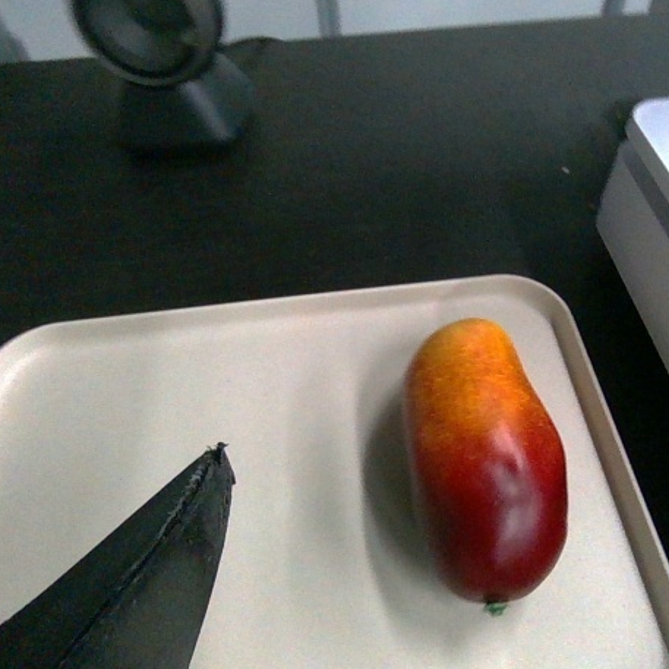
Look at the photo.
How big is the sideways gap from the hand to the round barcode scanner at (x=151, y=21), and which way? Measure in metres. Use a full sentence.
I need to move sideways to line up with the round barcode scanner at (x=151, y=21), and the move is 0.165 m left.
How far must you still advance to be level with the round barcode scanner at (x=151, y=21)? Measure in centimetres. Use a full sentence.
Along the gripper's pointing direction, the round barcode scanner at (x=151, y=21) lies ahead of the fingertips by 32.6 cm.
